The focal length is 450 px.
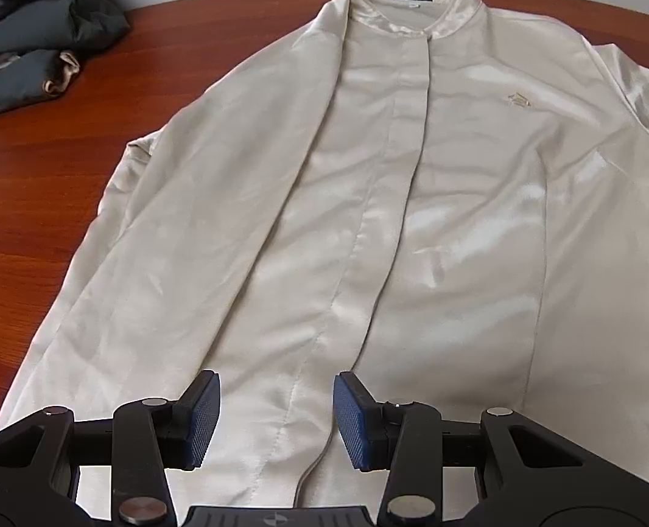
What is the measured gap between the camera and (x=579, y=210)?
0.306 metres

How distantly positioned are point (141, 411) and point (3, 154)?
55.6 cm

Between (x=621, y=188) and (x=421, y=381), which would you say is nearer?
(x=421, y=381)

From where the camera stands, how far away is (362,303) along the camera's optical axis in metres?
0.284

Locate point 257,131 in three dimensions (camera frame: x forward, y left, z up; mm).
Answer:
(392, 57, 116)

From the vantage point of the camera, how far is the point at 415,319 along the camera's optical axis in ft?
0.905

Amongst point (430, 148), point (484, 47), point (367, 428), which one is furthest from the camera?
point (484, 47)

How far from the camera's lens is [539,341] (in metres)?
0.258

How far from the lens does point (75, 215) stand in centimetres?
37.9

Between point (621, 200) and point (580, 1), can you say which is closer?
point (621, 200)

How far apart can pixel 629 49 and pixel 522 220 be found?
1.185 feet

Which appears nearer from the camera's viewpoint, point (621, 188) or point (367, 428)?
point (367, 428)

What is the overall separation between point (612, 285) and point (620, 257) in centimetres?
2.6

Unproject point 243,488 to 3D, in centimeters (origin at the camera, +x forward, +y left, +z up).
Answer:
(22.8, 4.2, -12.3)

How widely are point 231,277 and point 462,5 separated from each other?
1.378ft

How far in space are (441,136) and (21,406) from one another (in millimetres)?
384

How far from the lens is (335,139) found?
14.82 inches

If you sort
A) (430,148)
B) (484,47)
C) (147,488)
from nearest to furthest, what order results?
(147,488)
(430,148)
(484,47)

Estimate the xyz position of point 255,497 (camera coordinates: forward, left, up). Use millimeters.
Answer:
(224, 35, -126)

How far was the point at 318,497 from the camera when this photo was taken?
0.721 feet

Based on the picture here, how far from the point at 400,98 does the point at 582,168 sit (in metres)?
0.172

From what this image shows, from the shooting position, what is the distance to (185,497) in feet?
0.744

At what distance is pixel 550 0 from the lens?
0.510m
